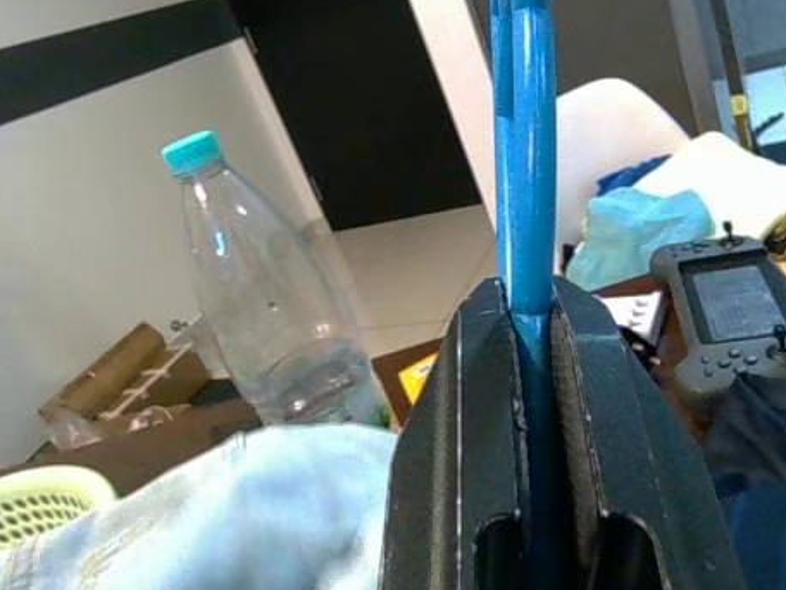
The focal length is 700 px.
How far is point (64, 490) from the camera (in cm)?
51.3
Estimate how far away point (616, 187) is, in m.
1.134
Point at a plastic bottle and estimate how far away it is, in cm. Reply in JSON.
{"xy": [281, 321], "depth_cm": 40.1}
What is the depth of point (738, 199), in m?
1.027
